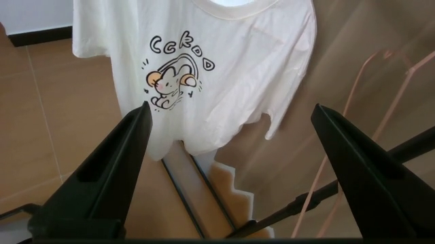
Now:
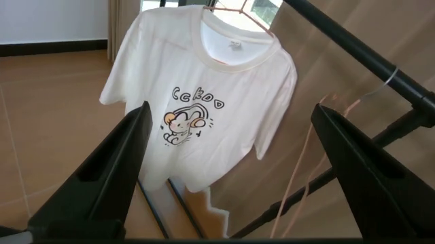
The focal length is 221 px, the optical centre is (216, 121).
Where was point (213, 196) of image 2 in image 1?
[236, 177]
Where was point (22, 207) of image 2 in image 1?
[57, 188]
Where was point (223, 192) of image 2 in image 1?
[245, 174]
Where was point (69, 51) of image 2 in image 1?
hidden
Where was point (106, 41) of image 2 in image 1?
hidden
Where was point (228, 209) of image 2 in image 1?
[252, 191]
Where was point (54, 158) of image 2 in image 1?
[83, 143]
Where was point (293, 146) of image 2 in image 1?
hidden
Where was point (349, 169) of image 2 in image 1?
on the gripper
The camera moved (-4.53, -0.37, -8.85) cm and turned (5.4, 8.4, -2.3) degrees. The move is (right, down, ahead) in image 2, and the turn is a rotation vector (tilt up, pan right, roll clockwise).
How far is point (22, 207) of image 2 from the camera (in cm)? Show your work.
Match in image 1: (57, 188)
Lens distortion: small
Corrected for the turn = (57, 188) rotated by (-5.4, -8.4, 2.3) degrees = (-9, 214)
Parallax in x = -9 - 22 = -31 px
Pixels from centre = -9 - 216 = -225 px
Depth = (focal length * move right - pixels from centre * move ahead) / parallax = (221 * (-4.53) - (-225) * (-8.85)) / (-31) = (-1001.13 - 1991.25) / (-31) = -2992.38 / (-31) = 96.5 cm
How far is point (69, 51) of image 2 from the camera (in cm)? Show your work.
Match in image 1: hidden, so can't triangulate
Depth by eye ~ 161.2 cm
